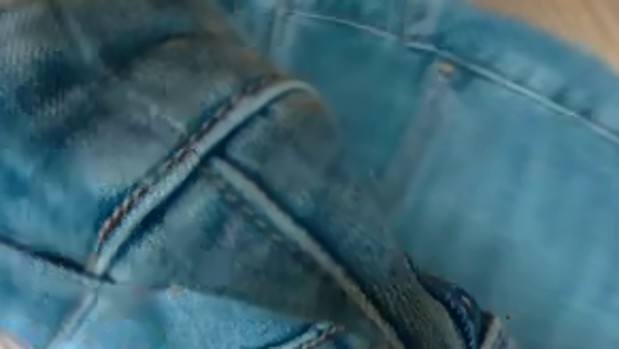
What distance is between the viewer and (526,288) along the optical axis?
0.927ft

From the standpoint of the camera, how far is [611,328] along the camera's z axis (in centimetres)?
28.1

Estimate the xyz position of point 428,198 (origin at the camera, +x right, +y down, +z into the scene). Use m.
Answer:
(0.049, 0.010, 0.281)

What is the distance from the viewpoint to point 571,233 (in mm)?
278

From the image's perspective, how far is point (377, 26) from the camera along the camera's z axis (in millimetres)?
274

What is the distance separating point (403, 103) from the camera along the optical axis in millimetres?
277

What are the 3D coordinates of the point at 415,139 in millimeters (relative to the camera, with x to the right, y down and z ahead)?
(44, -14, 279)

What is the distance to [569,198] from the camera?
10.86 inches

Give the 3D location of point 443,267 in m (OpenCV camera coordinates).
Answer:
(0.056, 0.039, 0.284)

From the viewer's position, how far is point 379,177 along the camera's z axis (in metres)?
0.282

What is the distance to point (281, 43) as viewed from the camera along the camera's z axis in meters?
0.277

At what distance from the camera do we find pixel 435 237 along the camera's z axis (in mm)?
283
